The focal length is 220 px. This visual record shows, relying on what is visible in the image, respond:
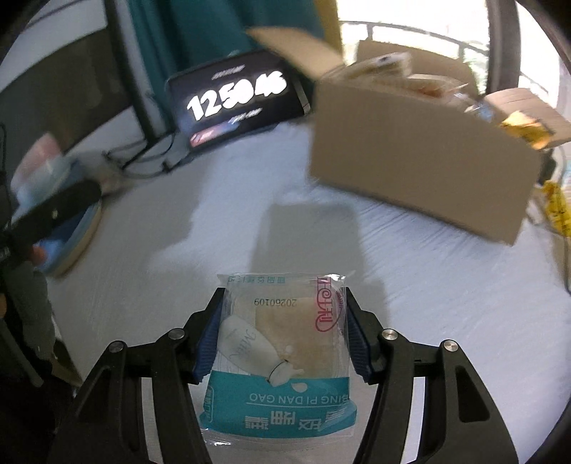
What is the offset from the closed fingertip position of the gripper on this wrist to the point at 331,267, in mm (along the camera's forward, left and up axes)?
(56, -42, 8)

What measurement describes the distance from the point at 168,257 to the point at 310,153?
0.599ft

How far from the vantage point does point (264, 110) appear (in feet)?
1.20

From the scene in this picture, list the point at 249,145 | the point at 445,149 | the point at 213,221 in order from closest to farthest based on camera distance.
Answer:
the point at 445,149
the point at 213,221
the point at 249,145

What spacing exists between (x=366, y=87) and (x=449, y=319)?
21.0 centimetres

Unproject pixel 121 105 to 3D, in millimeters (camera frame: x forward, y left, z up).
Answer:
(349, 378, 306)

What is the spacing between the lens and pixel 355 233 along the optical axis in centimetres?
20.7

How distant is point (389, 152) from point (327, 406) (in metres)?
0.19

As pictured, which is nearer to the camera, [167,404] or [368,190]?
[167,404]

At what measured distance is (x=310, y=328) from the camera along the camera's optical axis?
0.09 m

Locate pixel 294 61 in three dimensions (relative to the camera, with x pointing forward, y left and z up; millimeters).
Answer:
(173, -13, 176)

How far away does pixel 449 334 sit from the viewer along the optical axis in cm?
12.5

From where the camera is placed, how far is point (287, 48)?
0.608 feet

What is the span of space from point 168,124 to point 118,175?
246mm

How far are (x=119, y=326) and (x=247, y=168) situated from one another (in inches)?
10.28

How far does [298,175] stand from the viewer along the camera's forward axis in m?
0.28

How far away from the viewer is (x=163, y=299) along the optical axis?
7.13 inches

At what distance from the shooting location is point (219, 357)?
0.08 meters

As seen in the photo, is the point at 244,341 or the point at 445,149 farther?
the point at 445,149

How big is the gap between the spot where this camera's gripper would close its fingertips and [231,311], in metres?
0.04

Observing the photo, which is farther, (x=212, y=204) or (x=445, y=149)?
(x=212, y=204)

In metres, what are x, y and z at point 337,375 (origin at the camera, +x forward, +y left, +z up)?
(0.077, -0.023, -0.059)

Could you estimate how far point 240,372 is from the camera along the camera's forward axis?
0.08 meters

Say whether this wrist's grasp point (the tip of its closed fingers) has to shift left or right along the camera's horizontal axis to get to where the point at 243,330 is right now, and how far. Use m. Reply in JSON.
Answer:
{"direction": "left", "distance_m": 0.018}

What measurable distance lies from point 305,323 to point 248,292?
0.03m

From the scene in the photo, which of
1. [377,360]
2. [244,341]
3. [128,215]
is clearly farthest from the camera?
[128,215]

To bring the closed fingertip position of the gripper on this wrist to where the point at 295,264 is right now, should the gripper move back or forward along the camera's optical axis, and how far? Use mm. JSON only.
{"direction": "forward", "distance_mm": 63}
